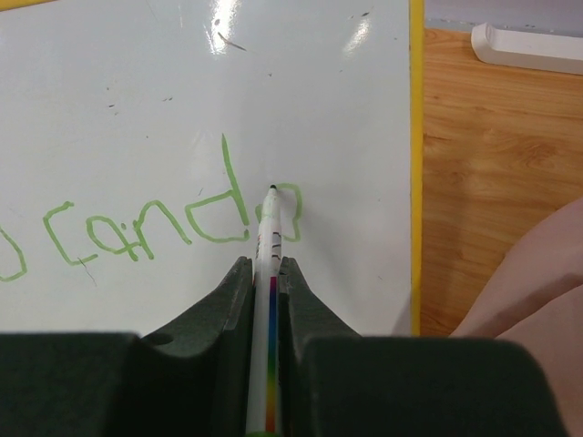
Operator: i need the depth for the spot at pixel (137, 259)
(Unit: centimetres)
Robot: About 21.8 centimetres from the camera.
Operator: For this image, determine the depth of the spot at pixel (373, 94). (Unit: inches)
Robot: About 6.6 inches.
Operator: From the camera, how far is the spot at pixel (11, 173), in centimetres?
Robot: Somewhere near 19.2 centimetres.
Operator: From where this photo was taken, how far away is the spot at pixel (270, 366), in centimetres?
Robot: 10.6 centimetres.
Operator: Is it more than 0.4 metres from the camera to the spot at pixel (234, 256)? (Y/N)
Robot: N
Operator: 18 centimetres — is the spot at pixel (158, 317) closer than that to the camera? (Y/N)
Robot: N
